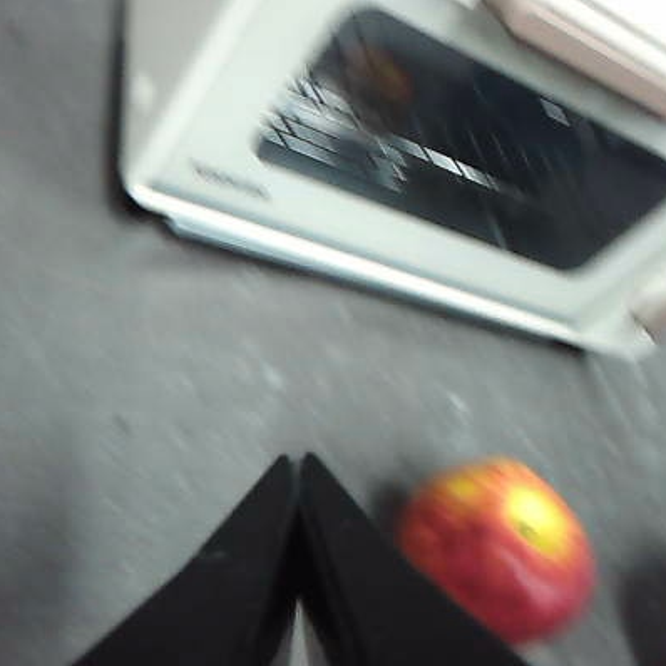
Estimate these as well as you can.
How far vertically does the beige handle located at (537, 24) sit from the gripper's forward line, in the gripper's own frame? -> 2.6 inches up
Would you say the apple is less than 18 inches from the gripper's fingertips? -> yes
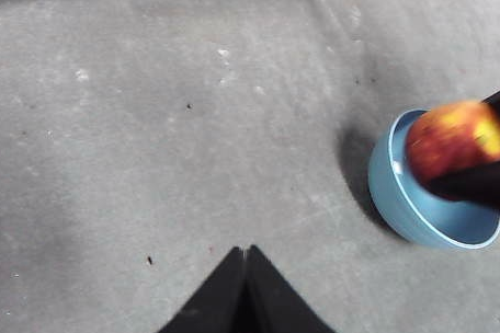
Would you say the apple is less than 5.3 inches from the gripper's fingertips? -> no
